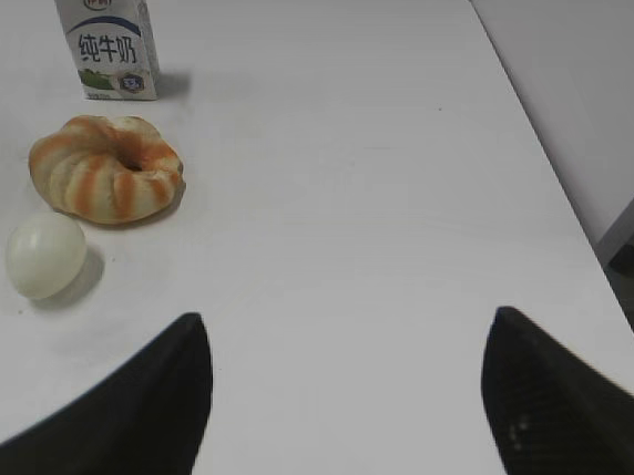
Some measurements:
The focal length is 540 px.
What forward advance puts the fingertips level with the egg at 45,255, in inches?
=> The axial distance from the jaws to the egg at 45,255 is 8.7in.
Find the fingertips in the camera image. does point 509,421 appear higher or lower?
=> In the camera image, point 509,421 appears lower than the fingertips.
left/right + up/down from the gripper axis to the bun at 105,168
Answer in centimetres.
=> In the gripper's frame, pointing the fingers straight at the bun at 105,168 calls for a shift of 17.8cm to the left and 4.6cm down.
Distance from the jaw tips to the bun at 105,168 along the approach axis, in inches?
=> The forward offset of the bun at 105,168 from the gripper's fingertips along the gripper's axis is 11.8in.
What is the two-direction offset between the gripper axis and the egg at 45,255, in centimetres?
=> The in-plane displacement from the gripper axis to the egg at 45,255 amounts to 19.1cm to the left and 7.9cm down.
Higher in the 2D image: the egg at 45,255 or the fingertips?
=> In the 2D image, the egg at 45,255 appears higher than the fingertips.
